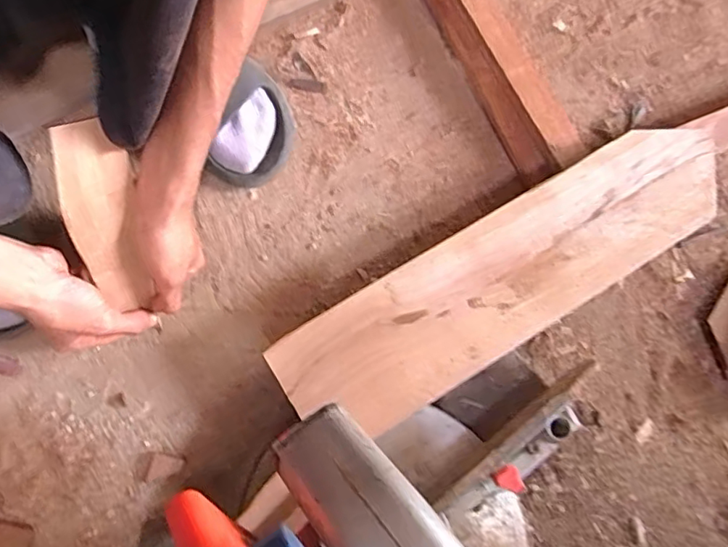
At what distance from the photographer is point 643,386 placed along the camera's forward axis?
0.558 meters

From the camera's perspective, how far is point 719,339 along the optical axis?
1.881 ft

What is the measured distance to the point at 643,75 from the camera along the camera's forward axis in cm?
66.2

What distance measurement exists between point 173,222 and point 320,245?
163mm

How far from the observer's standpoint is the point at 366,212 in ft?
1.857

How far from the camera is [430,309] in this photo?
1.628 feet

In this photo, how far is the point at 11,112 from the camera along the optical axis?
52.5 centimetres

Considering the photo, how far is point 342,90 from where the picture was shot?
59.8cm

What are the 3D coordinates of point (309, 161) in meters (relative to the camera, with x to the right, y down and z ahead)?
(-0.059, -0.118, 0.573)

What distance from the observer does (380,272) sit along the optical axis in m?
0.553

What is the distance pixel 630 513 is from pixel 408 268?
28.6cm

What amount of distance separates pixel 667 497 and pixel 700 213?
259mm

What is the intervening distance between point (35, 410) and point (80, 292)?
0.454ft

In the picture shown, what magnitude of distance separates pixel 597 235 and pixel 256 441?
14.33 inches

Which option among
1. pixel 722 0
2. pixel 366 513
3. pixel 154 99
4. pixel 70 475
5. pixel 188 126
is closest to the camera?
pixel 366 513

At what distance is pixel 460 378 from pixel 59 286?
33.7 centimetres

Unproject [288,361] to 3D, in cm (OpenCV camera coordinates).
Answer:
(-6.6, 7.4, 46.3)

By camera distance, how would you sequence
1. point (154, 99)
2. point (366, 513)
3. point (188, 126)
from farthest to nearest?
point (188, 126), point (154, 99), point (366, 513)

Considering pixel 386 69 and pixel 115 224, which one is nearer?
pixel 115 224

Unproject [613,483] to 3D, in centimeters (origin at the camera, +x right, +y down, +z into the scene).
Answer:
(21.5, 18.5, 53.0)

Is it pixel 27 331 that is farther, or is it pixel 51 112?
pixel 51 112

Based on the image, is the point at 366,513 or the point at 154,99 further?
the point at 154,99

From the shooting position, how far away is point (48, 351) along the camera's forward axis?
1.578ft
